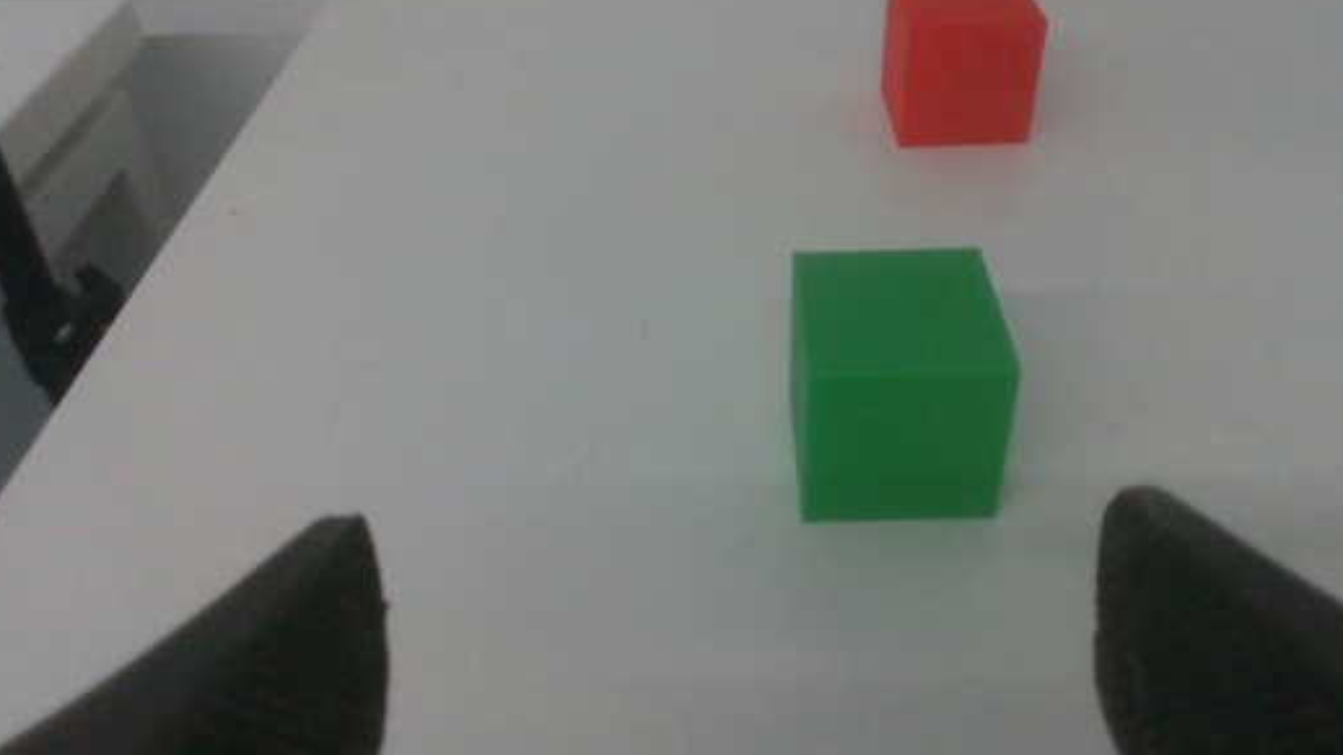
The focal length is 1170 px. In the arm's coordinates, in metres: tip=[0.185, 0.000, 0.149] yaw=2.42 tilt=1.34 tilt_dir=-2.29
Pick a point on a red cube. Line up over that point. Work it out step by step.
Red cube: pixel (963, 14)
Going straight down, the gripper lands: below the image
Gap right in the image ≈ 0.087 m
Gap up in the image ≈ 0.324 m
Image right, in the arm's axes = (cos(yaw), sin(yaw)) = (cos(2.42), sin(2.42)) = (-0.751, 0.661)
Image up, in the arm's axes = (-sin(yaw), cos(yaw)) = (-0.661, -0.751)
Move = gap right × image right + gap up × image up = 0.087 × (-0.751, 0.661) + 0.324 × (-0.661, -0.751) = (-0.280, -0.186) m
New position = tip + move = (0.185, 0.000) + (-0.280, -0.186) = (-0.095, -0.186) m
Length of the move = √((-0.280)² + (-0.186)²) = 0.336 m
Already lined up (within 0.02 m)? 0.336 ≥ 0.02, so no
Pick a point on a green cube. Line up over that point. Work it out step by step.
Green cube: pixel (906, 361)
Going straight down, the gripper lands: below the image
Gap right in the image ≈ 0.038 m
Gap up in the image ≈ 0.128 m
Image right, in the arm's axes = (cos(yaw), sin(yaw)) = (cos(2.42), sin(2.42)) = (-0.751, 0.661)
Image up, in the arm's axes = (-sin(yaw), cos(yaw)) = (-0.661, -0.751)
Move = gap right × image right + gap up × image up = 0.038 × (-0.751, 0.661) + 0.128 × (-0.661, -0.751) = (-0.113, -0.071) m
New position = tip + move = (0.185, 0.000) + (-0.113, -0.071) = (0.072, -0.071) m
Length of the move = √((-0.113)² + (-0.071)²) = 0.133 m
Already lined up (within 0.02 m)? 0.133 ≥ 0.02, so no
